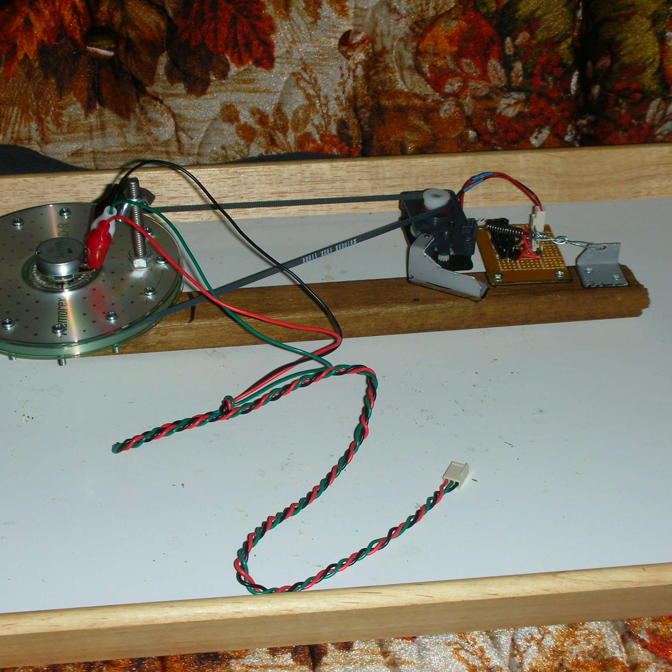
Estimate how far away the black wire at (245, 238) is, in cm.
80.8
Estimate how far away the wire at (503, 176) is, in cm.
85.4
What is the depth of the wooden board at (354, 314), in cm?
83.1
